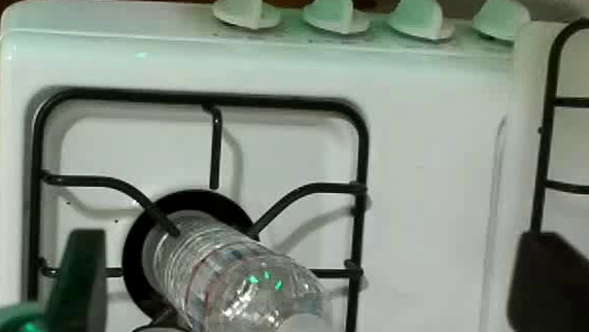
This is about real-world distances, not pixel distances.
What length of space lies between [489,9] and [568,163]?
14.3cm

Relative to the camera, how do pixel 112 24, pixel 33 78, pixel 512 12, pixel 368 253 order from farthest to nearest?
pixel 512 12
pixel 368 253
pixel 112 24
pixel 33 78

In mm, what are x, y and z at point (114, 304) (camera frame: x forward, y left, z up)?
(514, 125, -97)

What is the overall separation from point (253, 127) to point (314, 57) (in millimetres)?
63

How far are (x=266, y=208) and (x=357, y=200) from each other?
0.065m

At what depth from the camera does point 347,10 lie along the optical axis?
1.852ft

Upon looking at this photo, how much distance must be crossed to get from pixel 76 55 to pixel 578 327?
39.1 cm

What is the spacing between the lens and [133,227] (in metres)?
0.513

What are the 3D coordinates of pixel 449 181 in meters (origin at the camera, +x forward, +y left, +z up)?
(0.570, -0.108, -0.012)

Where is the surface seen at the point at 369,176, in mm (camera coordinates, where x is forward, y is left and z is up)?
(550, -51, -8)

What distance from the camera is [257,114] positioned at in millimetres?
532

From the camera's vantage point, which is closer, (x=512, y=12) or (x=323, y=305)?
(x=323, y=305)

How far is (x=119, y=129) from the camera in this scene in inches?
19.72

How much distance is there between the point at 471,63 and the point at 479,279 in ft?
0.521

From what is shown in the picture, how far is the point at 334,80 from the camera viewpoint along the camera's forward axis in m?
0.532

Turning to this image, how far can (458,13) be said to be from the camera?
701 millimetres

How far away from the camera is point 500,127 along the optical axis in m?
0.578

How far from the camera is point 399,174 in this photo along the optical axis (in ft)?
1.828

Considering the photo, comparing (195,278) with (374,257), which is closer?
(195,278)

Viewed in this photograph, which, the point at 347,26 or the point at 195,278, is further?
the point at 347,26

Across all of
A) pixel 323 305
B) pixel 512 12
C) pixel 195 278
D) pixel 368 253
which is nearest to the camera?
pixel 323 305

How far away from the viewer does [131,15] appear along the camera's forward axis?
0.542m

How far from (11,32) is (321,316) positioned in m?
0.277
